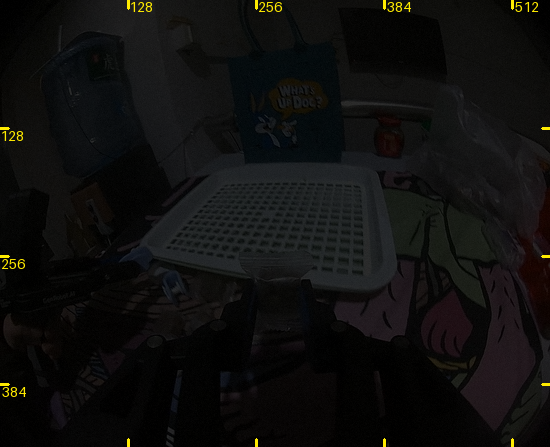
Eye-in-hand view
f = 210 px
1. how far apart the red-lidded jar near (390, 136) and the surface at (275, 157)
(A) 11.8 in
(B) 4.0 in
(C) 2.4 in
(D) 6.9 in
A
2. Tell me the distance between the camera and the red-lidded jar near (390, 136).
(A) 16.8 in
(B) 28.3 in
A
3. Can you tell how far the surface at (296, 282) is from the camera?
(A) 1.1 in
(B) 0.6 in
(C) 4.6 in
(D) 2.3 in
C
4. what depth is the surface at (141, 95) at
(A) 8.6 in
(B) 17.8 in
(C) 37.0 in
B
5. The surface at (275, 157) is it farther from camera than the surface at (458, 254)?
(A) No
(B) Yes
B
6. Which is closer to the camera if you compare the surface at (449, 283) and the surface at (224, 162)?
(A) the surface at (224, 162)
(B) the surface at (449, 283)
B
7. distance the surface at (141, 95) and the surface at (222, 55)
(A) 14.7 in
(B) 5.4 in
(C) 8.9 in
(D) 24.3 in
A
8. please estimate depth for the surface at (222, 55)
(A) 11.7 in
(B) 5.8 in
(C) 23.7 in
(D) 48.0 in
C
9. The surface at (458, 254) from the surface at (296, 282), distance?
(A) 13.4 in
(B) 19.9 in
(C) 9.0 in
C
